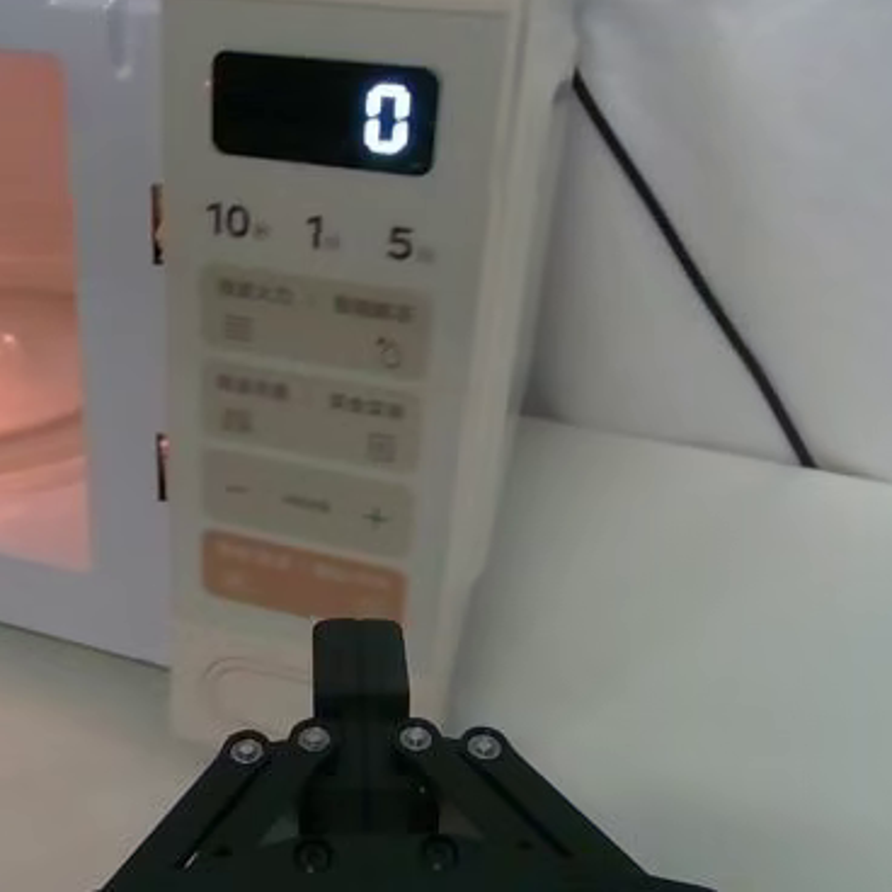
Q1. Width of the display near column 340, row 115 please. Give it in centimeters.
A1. 2.3

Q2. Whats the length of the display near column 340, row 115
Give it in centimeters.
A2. 5.1

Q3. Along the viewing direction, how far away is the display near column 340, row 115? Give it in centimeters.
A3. 21.5

